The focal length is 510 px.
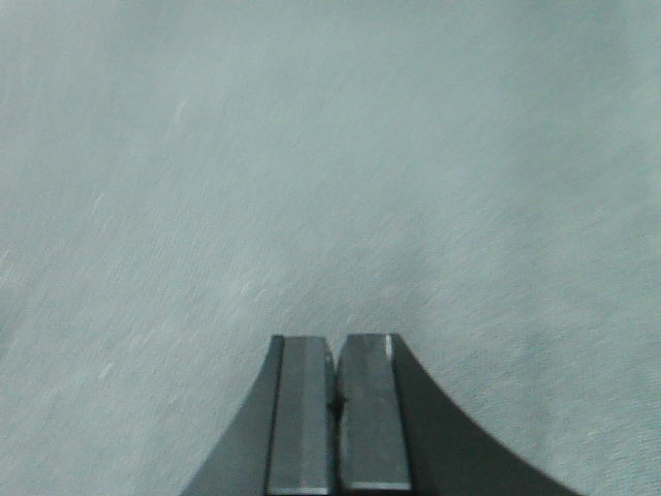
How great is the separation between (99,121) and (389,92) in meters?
0.196

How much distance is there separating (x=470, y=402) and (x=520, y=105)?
20.6 centimetres

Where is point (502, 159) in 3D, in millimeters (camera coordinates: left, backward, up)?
(-106, -318, 45)

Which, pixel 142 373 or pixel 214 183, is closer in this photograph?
pixel 142 373

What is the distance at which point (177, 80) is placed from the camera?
36.4 centimetres

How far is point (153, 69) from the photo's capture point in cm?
37.0

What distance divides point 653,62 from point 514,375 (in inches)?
10.43

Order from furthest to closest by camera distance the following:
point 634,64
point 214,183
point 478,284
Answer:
point 634,64, point 214,183, point 478,284

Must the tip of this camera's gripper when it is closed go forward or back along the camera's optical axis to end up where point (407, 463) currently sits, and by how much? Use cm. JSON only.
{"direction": "back", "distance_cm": 4.2}

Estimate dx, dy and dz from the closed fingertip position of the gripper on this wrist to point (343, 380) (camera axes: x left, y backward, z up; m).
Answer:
(-0.002, 0.022, 0.001)

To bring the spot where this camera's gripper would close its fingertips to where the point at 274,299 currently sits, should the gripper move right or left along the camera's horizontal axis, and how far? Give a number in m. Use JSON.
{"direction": "left", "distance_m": 0.029}

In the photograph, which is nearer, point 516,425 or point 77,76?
point 516,425

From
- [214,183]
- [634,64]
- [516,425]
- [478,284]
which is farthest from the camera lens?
[634,64]

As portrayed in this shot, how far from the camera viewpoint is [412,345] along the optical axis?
25.0 cm

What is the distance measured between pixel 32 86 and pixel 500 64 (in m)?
0.330

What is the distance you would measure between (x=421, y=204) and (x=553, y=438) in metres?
0.137

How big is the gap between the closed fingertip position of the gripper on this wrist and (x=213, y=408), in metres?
0.136

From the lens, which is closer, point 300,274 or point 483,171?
point 300,274

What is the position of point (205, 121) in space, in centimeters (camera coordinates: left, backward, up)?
(8.3, -34.1, 7.4)

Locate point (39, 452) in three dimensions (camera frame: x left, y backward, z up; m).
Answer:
(0.127, -0.225, -0.096)

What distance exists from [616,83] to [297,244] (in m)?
0.250

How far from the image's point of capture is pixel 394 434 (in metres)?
0.087

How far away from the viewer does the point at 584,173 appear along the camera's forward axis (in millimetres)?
311

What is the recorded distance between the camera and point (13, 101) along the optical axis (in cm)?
35.2

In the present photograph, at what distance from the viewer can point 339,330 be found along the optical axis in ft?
0.839

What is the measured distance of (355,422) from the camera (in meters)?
0.091

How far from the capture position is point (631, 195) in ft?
0.988
